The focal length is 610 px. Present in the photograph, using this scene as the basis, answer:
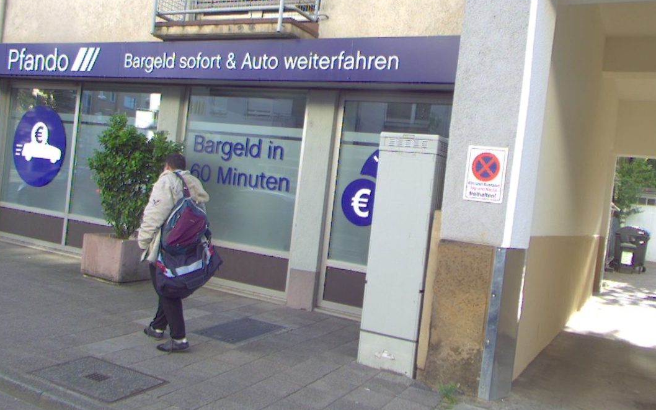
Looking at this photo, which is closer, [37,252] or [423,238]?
[423,238]

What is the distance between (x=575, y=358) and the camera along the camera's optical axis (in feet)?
21.4

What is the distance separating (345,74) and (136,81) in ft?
10.5

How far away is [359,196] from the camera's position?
6.76 metres

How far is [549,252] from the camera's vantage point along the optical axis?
6.18 meters

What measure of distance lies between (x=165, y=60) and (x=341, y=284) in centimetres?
336

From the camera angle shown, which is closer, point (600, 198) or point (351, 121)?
point (351, 121)

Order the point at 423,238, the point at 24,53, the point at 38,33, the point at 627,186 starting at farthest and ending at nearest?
the point at 627,186, the point at 38,33, the point at 24,53, the point at 423,238

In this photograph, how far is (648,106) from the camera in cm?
1335

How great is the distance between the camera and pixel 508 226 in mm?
4571

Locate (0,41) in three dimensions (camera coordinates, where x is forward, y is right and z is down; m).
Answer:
(9.59, -5.13, -2.46)

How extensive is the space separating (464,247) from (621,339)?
4561 mm

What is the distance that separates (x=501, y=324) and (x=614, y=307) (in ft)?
25.6

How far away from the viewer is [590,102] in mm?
8224

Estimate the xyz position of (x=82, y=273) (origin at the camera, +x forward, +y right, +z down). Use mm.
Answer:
(7508, -3027, 806)

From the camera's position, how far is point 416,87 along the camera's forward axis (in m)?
6.21

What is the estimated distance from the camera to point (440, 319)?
15.5ft

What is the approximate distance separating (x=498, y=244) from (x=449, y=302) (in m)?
0.56

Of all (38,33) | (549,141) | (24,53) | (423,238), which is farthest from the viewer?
(38,33)

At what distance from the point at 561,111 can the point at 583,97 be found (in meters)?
1.77

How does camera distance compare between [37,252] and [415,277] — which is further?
[37,252]

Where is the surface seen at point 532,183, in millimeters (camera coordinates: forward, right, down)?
(4688, 1568, -160)

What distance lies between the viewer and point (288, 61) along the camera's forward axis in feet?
21.6
